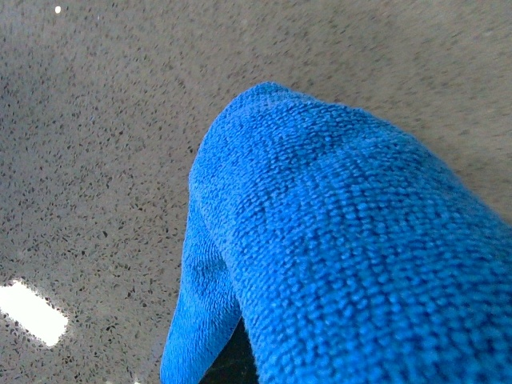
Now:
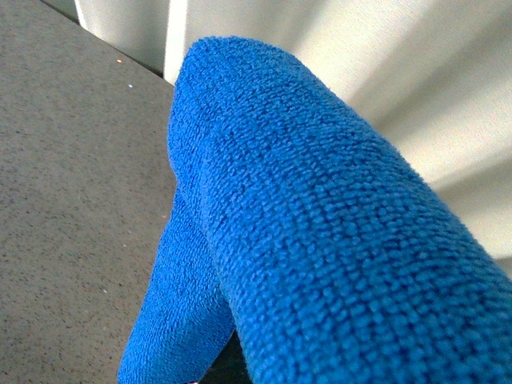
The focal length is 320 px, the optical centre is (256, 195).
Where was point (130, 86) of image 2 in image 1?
out of view
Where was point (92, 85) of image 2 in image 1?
out of view
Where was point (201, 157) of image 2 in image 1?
moved
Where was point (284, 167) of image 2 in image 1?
moved
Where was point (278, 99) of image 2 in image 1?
moved
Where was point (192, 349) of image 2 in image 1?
moved
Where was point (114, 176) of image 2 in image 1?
[462, 28]
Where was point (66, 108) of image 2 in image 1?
out of view
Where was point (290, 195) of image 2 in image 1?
moved
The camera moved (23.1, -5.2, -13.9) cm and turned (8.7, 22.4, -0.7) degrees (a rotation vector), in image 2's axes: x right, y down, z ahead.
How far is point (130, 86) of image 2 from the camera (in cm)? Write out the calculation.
In image 1: out of view, so can't triangulate
Depth ~ 46.5 cm
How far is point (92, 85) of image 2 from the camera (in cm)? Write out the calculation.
In image 1: out of view, so can't triangulate
Depth ~ 44.7 cm
